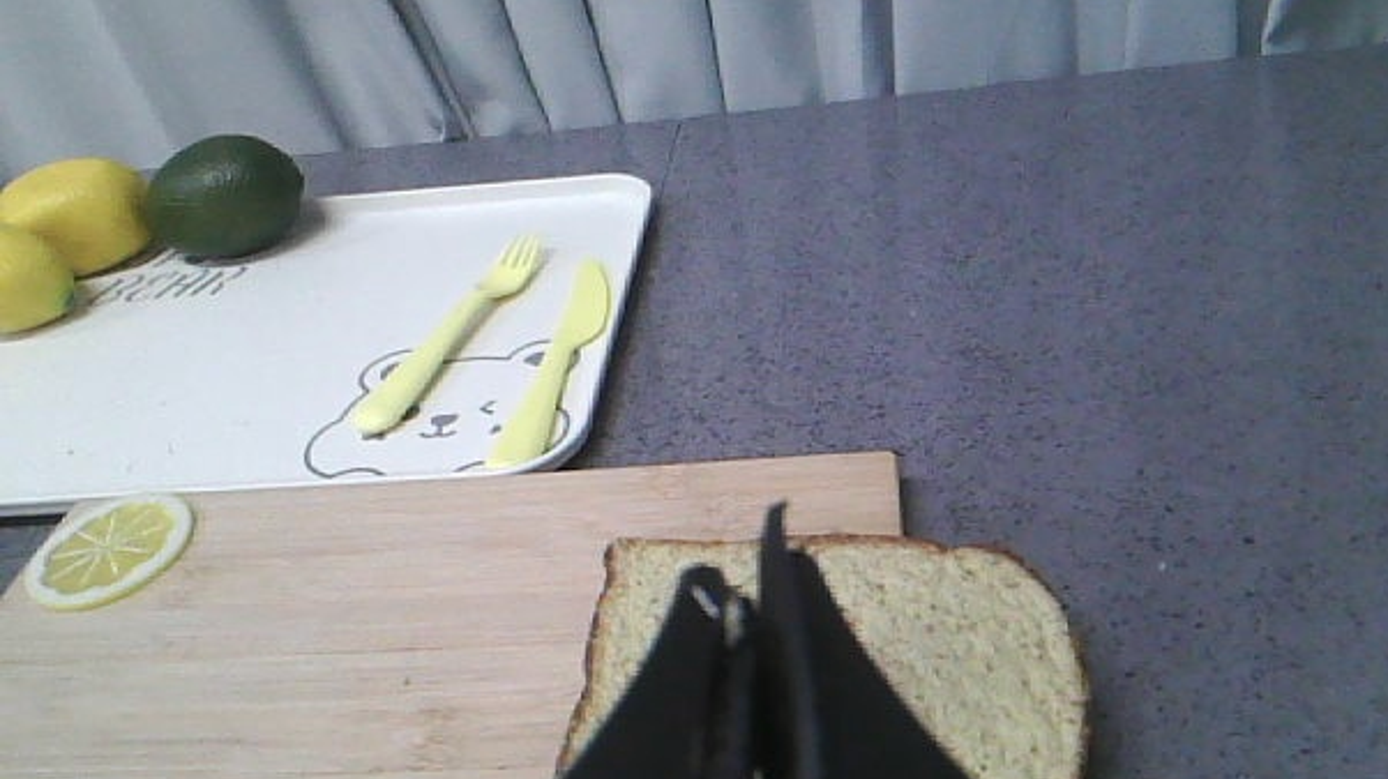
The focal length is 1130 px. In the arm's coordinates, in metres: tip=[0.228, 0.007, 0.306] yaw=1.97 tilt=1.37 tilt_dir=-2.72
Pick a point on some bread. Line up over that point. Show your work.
Bread: pixel (923, 646)
Spot straight below the gripper: below the image
Offset right in the image ≈ 0.026 m
Offset up in the image ≈ 0.146 m
Image right, in the arm's axes = (cos(yaw), sin(yaw)) = (cos(1.97), sin(1.97)) = (-0.389, 0.921)
Image up, in the arm's axes = (-sin(yaw), cos(yaw)) = (-0.921, -0.389)
Move = offset right · image right + offset up · image up = 0.026 · (-0.389, 0.921) + 0.146 · (-0.921, -0.389) = (-0.145, -0.033) m
New position = tip + move = (0.228, 0.007) + (-0.145, -0.033) = (0.083, -0.026) m
Distance to move = √((-0.145)² + (-0.033)²) = 0.149 m
Already lined up (within 0.02 m)? 0.149 ≥ 0.02, so no
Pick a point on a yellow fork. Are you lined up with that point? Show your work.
Yellow fork: pixel (425, 358)
Spot straight below the gripper: below the image
Offset right in the image ≈ -0.174 m
Offset up in the image ≈ 0.357 m
Image right, in the arm's axes = (cos(yaw), sin(yaw)) = (cos(1.97), sin(1.97)) = (-0.389, 0.921)
Image up, in the arm's axes = (-sin(yaw), cos(yaw)) = (-0.921, -0.389)
Move = offset right · image right + offset up · image up = -0.174 · (-0.389, 0.921) + 0.357 · (-0.921, -0.389) = (-0.261, -0.299) m
New position = tip + move = (0.228, 0.007) + (-0.261, -0.299) = (-0.033, -0.292) m
Distance to move = √((-0.261)² + (-0.299)²) = 0.397 m
Lined up (within 0.02 m)? 0.397 ≥ 0.02, so no
